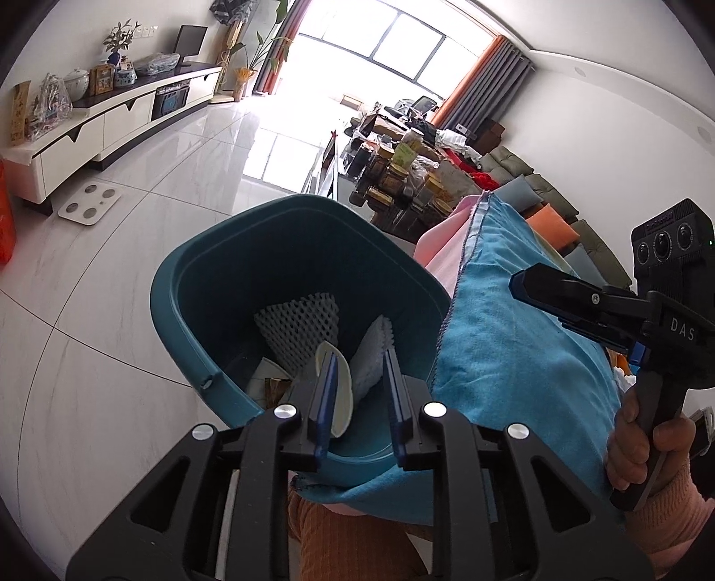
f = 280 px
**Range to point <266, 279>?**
27.2 cm

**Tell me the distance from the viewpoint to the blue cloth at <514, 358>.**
13.5 cm

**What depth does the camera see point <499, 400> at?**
11.3 cm

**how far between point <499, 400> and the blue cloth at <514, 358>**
3.3 cm

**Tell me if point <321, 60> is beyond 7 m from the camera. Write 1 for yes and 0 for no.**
0

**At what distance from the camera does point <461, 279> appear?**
21.3 cm

